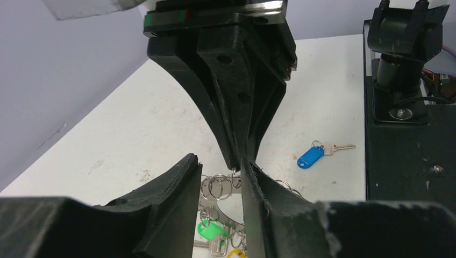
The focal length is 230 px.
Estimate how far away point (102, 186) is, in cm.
43.8
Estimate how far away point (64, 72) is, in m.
0.643
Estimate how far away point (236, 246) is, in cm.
29.4
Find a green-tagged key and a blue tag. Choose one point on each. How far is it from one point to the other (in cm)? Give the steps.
Green-tagged key: pixel (209, 232), depth ≈ 31.2 cm
Blue tag: pixel (314, 154), depth ≈ 35.8 cm
Gap in the image plane ≈ 18.7 cm
Depth gap = 35.8 − 31.2 = 4.6 cm
Distance = √(gap in the image plane² + depth gap²) = √(18.7² + 4.6²) = 19.3 cm
